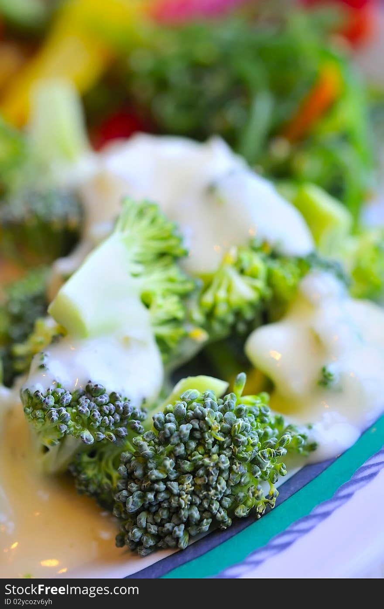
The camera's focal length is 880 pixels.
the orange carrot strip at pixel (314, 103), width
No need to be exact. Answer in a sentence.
Measured across, the orange carrot strip at pixel (314, 103) comes to 6 mm.

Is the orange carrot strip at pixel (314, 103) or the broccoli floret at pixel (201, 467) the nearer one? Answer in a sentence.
Of the orange carrot strip at pixel (314, 103) and the broccoli floret at pixel (201, 467), the lower depth value goes to the broccoli floret.

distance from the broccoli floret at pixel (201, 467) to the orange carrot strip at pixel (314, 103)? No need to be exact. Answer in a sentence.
The segment joining the broccoli floret at pixel (201, 467) and the orange carrot strip at pixel (314, 103) has a length of 118 mm.

